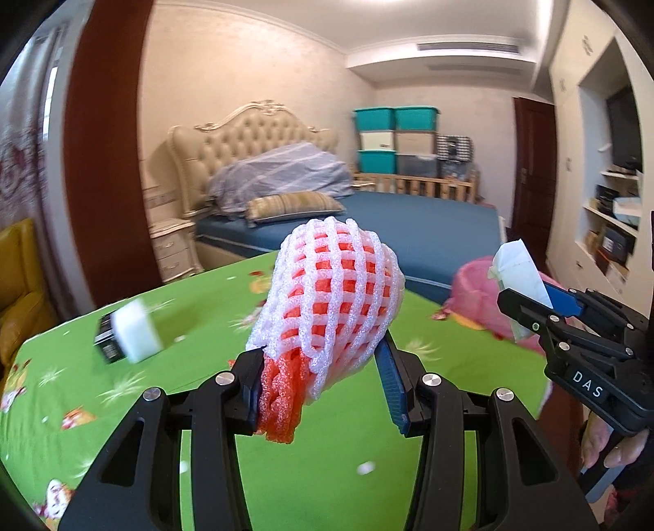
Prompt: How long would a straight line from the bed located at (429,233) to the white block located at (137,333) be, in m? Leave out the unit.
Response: 1.183

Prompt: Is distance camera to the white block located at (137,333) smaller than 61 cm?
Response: yes

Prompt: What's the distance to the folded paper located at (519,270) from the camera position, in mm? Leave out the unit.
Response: 153

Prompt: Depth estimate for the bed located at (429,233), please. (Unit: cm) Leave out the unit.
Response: 114.2

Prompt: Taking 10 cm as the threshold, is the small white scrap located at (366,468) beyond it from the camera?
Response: yes

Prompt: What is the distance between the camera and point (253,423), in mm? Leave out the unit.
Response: 62

